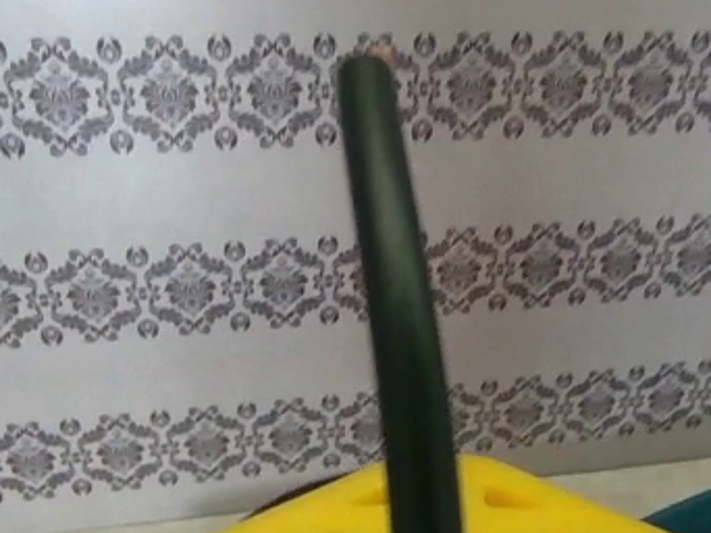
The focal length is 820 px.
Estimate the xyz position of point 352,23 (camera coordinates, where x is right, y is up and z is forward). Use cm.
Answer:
(-0.2, 14.1, 47.0)

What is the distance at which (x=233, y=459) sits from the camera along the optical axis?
2.063 ft

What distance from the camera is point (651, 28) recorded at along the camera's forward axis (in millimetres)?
487

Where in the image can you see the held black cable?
(391, 273)

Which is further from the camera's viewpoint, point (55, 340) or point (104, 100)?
point (55, 340)

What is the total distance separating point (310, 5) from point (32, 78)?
0.527 ft

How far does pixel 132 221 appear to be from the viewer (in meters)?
0.521

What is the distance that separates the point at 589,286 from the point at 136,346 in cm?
31.8

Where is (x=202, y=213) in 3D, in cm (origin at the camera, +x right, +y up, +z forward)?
(-9.4, 3.4, 52.2)

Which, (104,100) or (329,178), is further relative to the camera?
(329,178)

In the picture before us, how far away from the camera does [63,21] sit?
455mm

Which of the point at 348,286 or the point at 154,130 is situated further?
the point at 348,286

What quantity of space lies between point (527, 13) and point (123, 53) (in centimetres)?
23.5

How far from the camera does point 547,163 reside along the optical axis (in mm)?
530

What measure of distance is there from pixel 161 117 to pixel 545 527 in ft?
1.469

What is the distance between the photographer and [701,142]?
533mm

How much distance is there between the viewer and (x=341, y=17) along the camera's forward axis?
1.534 feet

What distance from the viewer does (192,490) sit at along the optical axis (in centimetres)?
63.9
